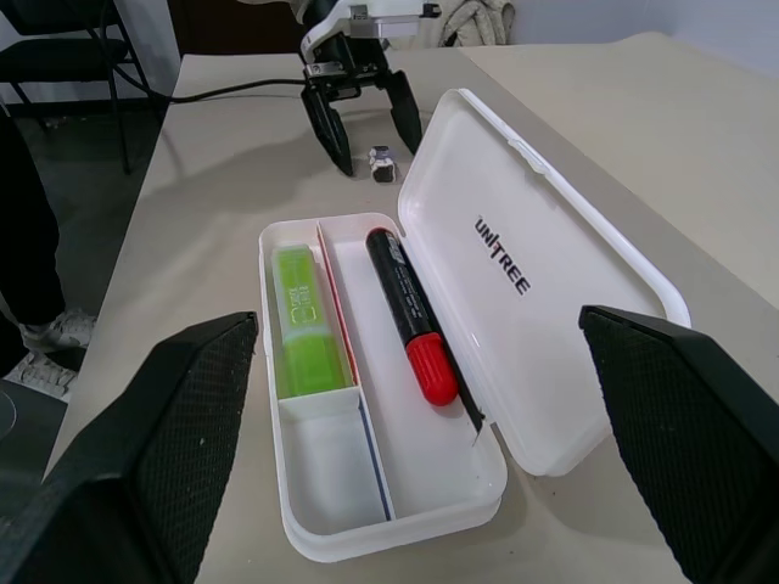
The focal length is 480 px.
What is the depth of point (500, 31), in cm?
92.3
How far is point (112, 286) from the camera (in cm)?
22.3
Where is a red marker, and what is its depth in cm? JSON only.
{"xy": [431, 365], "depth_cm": 17.9}
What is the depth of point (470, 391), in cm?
17.1
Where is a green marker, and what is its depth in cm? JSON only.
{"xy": [298, 340], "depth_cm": 18.3}
